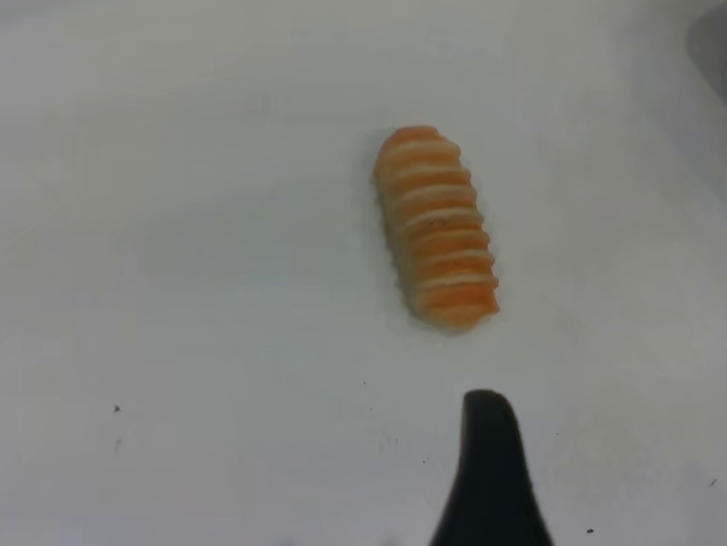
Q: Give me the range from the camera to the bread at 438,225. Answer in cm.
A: Its depth is about 47 centimeters.
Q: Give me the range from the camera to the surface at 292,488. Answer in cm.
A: Its depth is about 44 centimeters.
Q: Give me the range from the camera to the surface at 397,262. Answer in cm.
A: Its depth is about 50 centimeters.
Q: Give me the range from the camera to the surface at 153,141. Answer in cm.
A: Its depth is about 52 centimeters.
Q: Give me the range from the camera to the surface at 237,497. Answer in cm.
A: Its depth is about 44 centimeters.
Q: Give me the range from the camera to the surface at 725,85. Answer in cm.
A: Its depth is about 58 centimeters.
